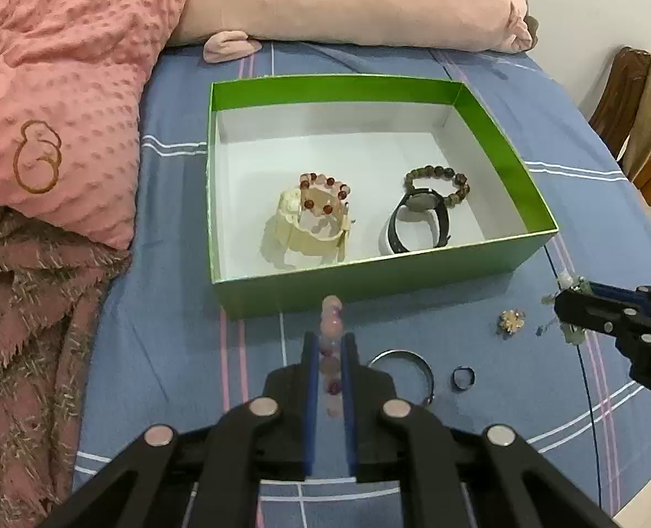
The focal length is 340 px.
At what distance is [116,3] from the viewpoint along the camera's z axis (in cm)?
25.6

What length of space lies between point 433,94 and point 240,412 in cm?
36.7

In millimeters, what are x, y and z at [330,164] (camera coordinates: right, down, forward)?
(5, -100, 330)

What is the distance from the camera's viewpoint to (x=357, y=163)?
33.4cm

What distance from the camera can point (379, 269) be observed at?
0.218m

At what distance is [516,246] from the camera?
24.2 centimetres

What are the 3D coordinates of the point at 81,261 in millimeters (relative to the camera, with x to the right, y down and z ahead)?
(-194, -1, 218)

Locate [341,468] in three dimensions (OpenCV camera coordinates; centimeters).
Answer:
(1.1, 14.4, 20.8)

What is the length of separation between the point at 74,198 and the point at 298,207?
17.4 cm

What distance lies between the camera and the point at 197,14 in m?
0.362

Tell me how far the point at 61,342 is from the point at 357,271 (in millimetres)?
234

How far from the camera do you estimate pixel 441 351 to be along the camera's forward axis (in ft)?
0.840

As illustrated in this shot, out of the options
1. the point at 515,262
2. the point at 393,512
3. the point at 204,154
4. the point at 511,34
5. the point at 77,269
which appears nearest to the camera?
the point at 393,512

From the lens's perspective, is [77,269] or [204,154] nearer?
[77,269]

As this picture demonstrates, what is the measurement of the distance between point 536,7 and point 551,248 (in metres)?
0.796

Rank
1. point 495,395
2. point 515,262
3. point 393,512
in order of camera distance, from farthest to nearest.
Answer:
point 515,262, point 495,395, point 393,512

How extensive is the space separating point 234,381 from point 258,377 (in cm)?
1.7

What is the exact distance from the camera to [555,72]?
0.778 m

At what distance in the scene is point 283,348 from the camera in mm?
244

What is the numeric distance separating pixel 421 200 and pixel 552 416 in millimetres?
239

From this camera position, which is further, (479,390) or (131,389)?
(479,390)

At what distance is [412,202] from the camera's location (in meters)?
0.300

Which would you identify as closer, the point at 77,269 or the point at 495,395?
the point at 77,269
